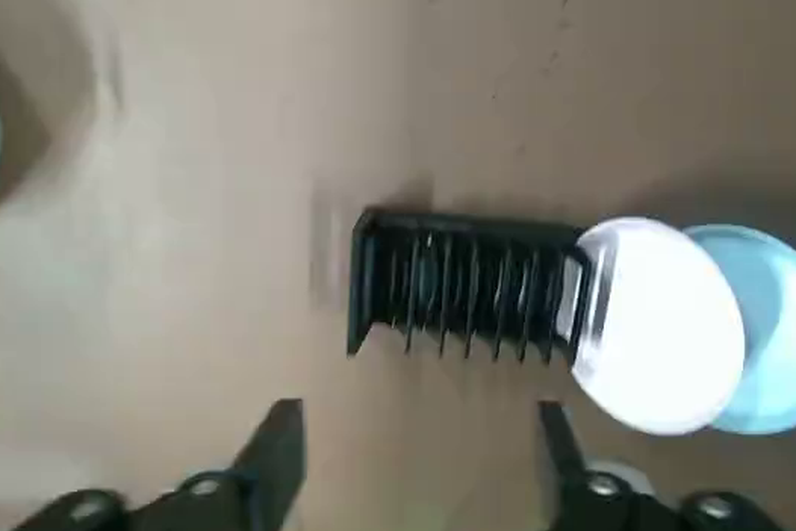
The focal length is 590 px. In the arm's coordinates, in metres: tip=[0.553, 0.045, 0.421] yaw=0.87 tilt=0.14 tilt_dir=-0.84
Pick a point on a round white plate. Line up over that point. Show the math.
Round white plate: pixel (662, 341)
Going straight down, the gripper lands at: (455, 165)
Offset right in the picture ≈ 0.189 m
Offset up in the picture ≈ -0.152 m
Picture right, in the arm's axes = (cos(yaw), sin(yaw)) = (cos(0.87), sin(0.87)) = (0.645, 0.764)
Picture up, in the arm's axes = (-sin(yaw), cos(yaw)) = (-0.764, 0.645)
Move = offset right × picture right + offset up × picture up = 0.189 × (0.645, 0.764) + (-0.152) × (-0.764, 0.645) = (0.238, 0.046) m
Target = tip + move = (0.553, 0.045) + (0.238, 0.046) = (0.791, 0.091) m
Length of the move = √(0.238² + 0.046²) = 0.242 m
Already lined up (within 0.02 m)? 0.242 ≥ 0.02, so no
